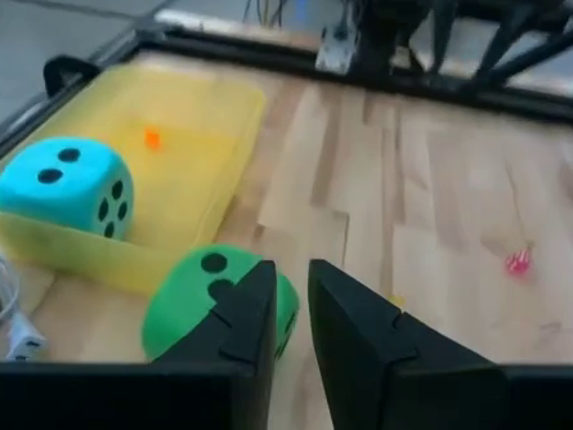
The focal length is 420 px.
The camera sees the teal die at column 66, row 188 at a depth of 30cm.
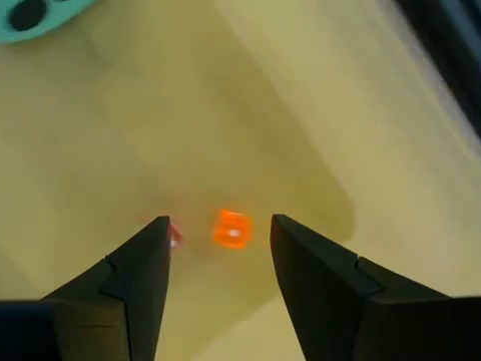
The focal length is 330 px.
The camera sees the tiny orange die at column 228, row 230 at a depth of 16cm.
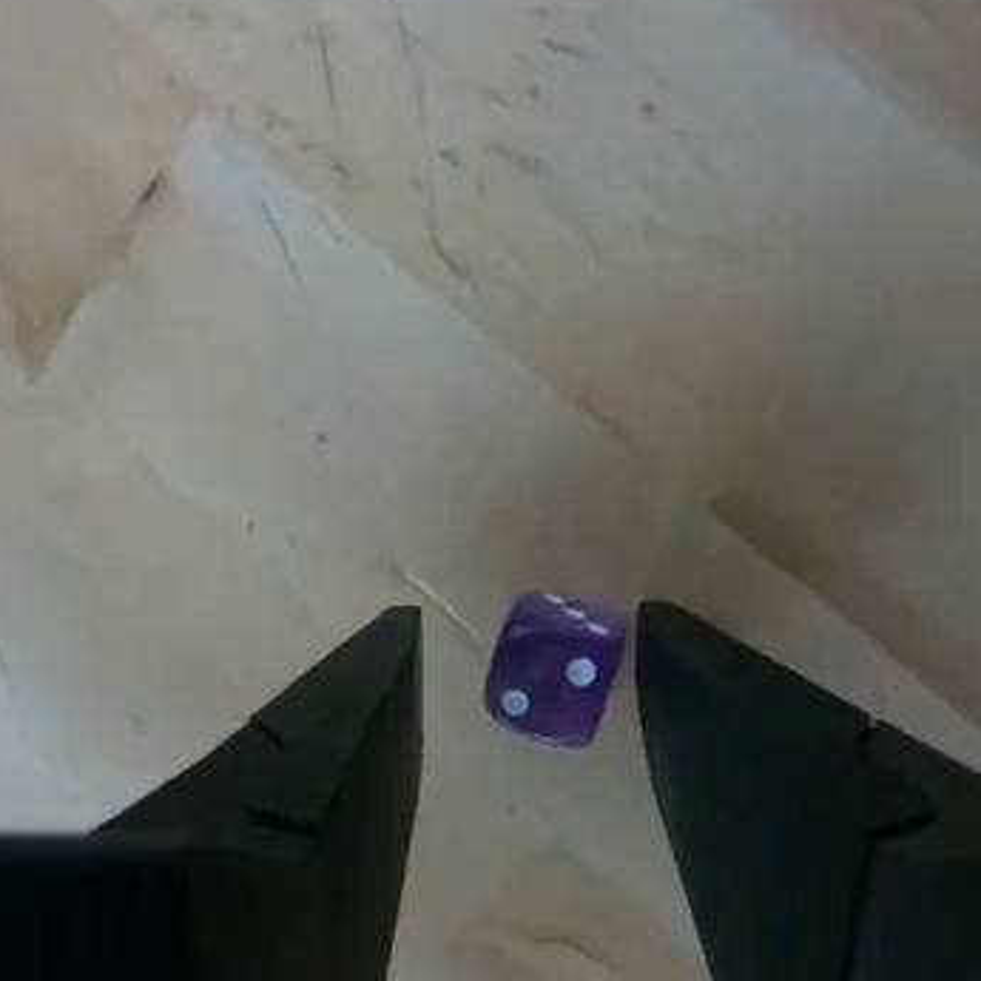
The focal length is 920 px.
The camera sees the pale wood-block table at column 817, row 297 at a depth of 9cm.
